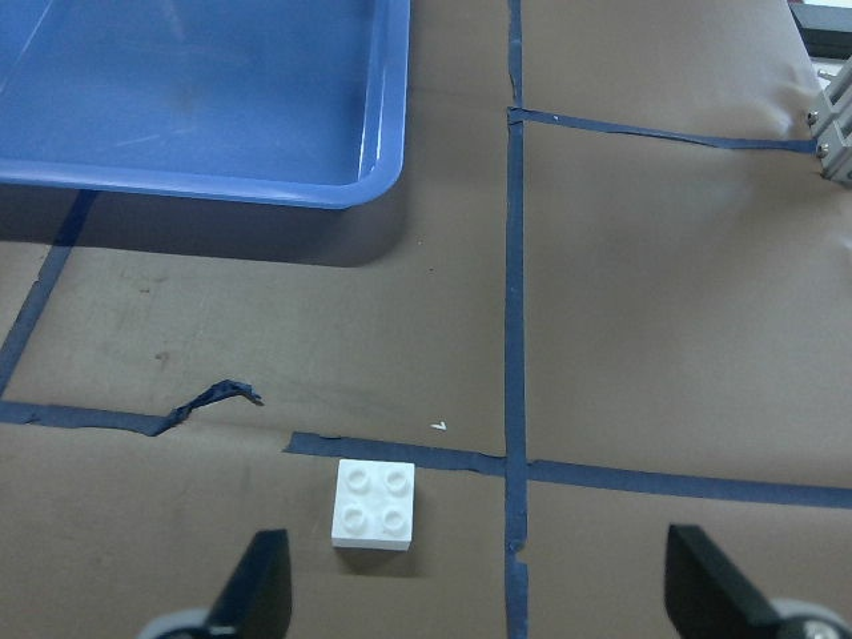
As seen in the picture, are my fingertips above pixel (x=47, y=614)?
Yes.
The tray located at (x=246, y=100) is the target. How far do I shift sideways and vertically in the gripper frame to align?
Shift 128 millimetres left and 175 millimetres up.
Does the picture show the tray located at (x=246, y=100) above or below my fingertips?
The tray located at (x=246, y=100) appears above the fingertips in the picture.
